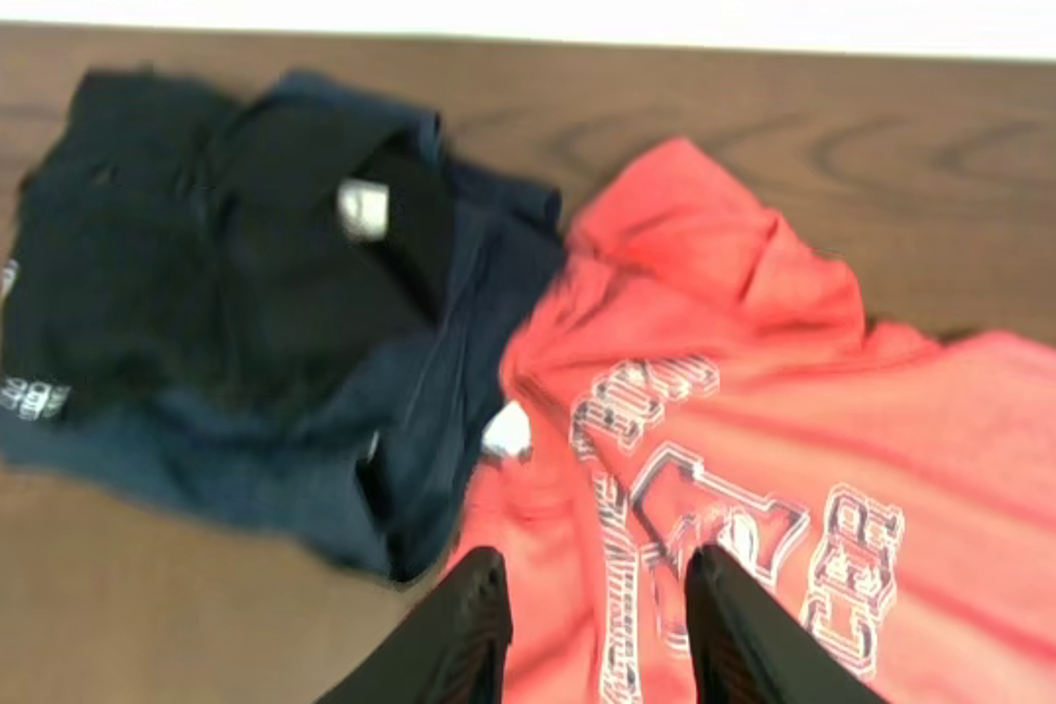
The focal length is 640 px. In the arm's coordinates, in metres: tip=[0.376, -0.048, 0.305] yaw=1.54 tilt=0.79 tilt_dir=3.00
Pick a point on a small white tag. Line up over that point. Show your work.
Small white tag: at (360, 195)
Spot straight below the gripper: (536, 567)
Gap right in the picture ≈ -0.105 m
Gap up in the picture ≈ 0.191 m
Picture right, in the arm's axes = (cos(yaw), sin(yaw)) = (cos(1.54), sin(1.54)) = (0.031, 1.000)
Picture up, in the arm's axes = (-sin(yaw), cos(yaw)) = (-1.000, 0.031)
Move = gap right × picture right + gap up × picture up = -0.105 × (0.031, 1.000) + 0.191 × (-1.000, 0.031) = (-0.194, -0.099) m
Goal = tip + move = (0.376, -0.048) + (-0.194, -0.099) = (0.182, -0.147) m
Length of the move = √((-0.194)² + (-0.099)²) = 0.218 m
Lined up before moving (within 0.02 m)? 0.218 ≥ 0.02, so no
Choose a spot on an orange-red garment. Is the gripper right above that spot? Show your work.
Orange-red garment: at (958, 490)
Spot straight below the gripper: (536, 567)
Gap right in the picture ≈ 0.284 m
Gap up in the picture ≈ 0.051 m
Picture right, in the arm's axes = (cos(yaw), sin(yaw)) = (cos(1.54), sin(1.54)) = (0.031, 1.000)
Picture up, in the arm's axes = (-sin(yaw), cos(yaw)) = (-1.000, 0.031)
Move = gap right × picture right + gap up × picture up = 0.284 × (0.031, 1.000) + 0.051 × (-1.000, 0.031) = (-0.042, 0.286) m
Goal = tip + move = (0.376, -0.048) + (-0.042, 0.286) = (0.334, 0.238) m
Length of the move = √((-0.042)² + 0.286²) = 0.289 m
Lined up (within 0.02 m)? 0.289 ≥ 0.02, so no
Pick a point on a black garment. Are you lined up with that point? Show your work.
Black garment: at (197, 284)
Spot straight below the gripper: (536, 567)
Gap right in the picture ≈ -0.167 m
Gap up in the picture ≈ 0.125 m
Picture right, in the arm's axes = (cos(yaw), sin(yaw)) = (cos(1.54), sin(1.54)) = (0.031, 1.000)
Picture up, in the arm's axes = (-sin(yaw), cos(yaw)) = (-1.000, 0.031)
Move = gap right × picture right + gap up × picture up = -0.167 × (0.031, 1.000) + 0.125 × (-1.000, 0.031) = (-0.130, -0.163) m
Goal = tip + move = (0.376, -0.048) + (-0.130, -0.163) = (0.246, -0.211) m
Length of the move = √((-0.130)² + (-0.163)²) = 0.208 m
Lined up (within 0.02 m)? 0.208 ≥ 0.02, so no
